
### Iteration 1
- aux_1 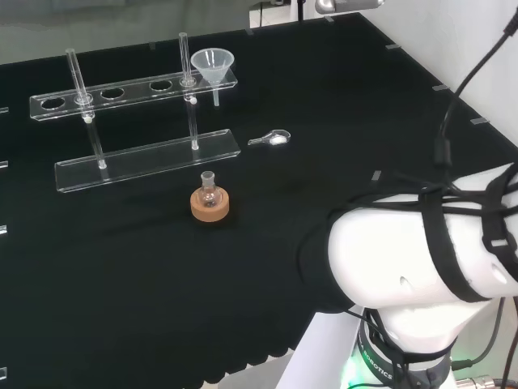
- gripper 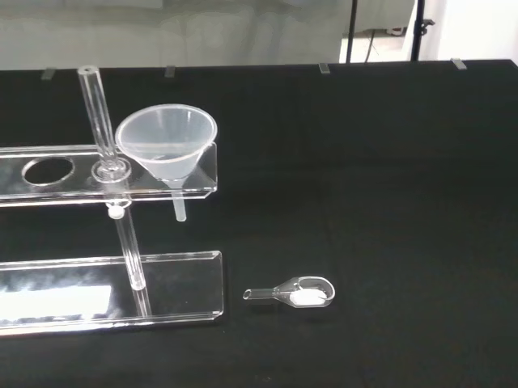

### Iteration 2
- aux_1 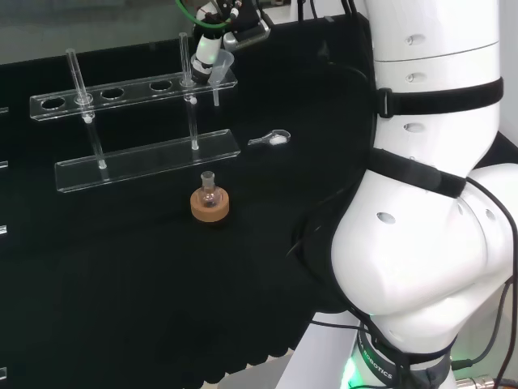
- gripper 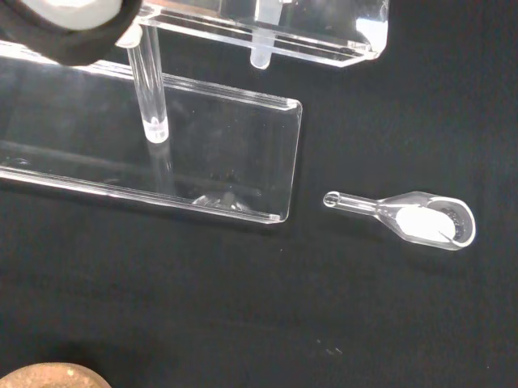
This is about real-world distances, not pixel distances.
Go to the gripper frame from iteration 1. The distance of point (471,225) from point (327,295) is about 24.9 cm.
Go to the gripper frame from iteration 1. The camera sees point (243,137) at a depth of 82.7 cm.
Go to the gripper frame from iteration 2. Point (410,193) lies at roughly 35.4 cm from the camera.
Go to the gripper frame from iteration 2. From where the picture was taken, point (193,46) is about 37.8 cm away.
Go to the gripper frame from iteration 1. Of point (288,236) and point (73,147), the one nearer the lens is point (73,147).
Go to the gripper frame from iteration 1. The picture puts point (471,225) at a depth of 68.6 cm.
